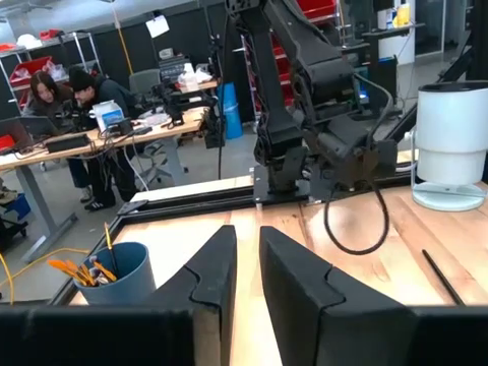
How far left or right should I steer the arm to line up with the dark blue cup? Report lengths in m. Reply in plain English.
0.108 metres to the left, more or less.
